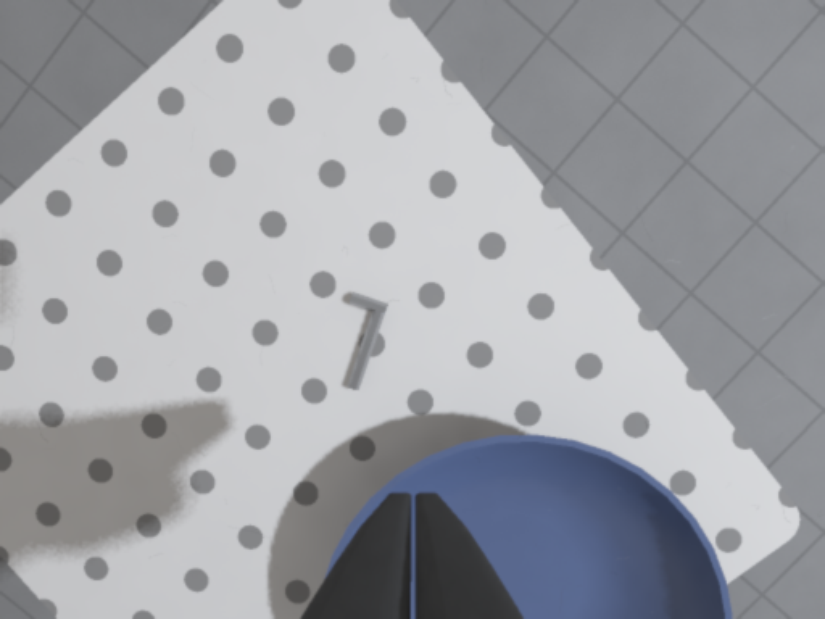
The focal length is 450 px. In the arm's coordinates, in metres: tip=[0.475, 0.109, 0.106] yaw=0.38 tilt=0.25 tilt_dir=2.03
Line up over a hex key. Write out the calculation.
Hex key: pixel (369, 336)
Going straight down, the gripper lands at: (419, 399)
Offset right in the image ≈ -0.024 m
Offset up in the image ≈ 0.032 m
Image right, in the arm's axes = (cos(yaw), sin(yaw)) = (cos(0.38), sin(0.38)) = (0.929, 0.371)
Image up, in the arm's axes = (-sin(yaw), cos(yaw)) = (-0.371, 0.929)
Move = offset right * image right + offset up * image up = -0.024 * (0.929, 0.371) + 0.032 * (-0.371, 0.929) = (-0.034, 0.021) m
Goal = tip + move = (0.475, 0.109) + (-0.034, 0.021) = (0.441, 0.130) m
Length of the move = sqrt((-0.034)^2 + 0.021^2) = 0.040 m
Lined up before moving (within 0.02 m)? 0.040 >= 0.02, so no
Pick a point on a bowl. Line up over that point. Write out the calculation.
Bowl: pixel (569, 529)
Going straight down, the gripper lands at: (419, 399)
Offset right in the image ≈ 0.074 m
Offset up in the image ≈ -0.064 m
Image right, in the arm's axes = (cos(yaw), sin(yaw)) = (cos(0.38), sin(0.38)) = (0.929, 0.371)
Image up, in the arm's axes = (-sin(yaw), cos(yaw)) = (-0.371, 0.929)
Move = offset right * image right + offset up * image up = 0.074 * (0.929, 0.371) + (-0.064) * (-0.371, 0.929) = (0.092, -0.032) m
Goal = tip + move = (0.475, 0.109) + (0.092, -0.032) = (0.567, 0.077) m
Length of the move = sqrt(0.092^2 + (-0.032)^2) = 0.097 m
Lined up before moving (within 0.02 m)? 0.097 >= 0.02, so no
